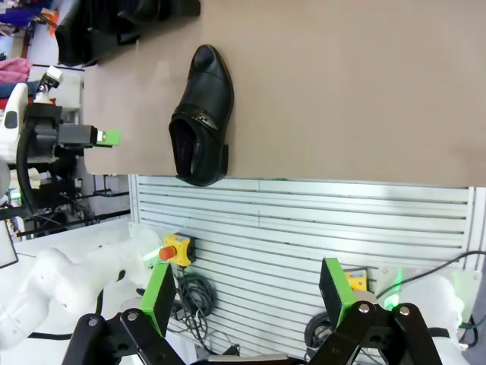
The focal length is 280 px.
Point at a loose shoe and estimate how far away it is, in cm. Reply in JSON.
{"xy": [202, 114], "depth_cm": 45.7}
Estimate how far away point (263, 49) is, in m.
0.46
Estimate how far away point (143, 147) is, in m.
0.66
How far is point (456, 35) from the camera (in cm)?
27.8
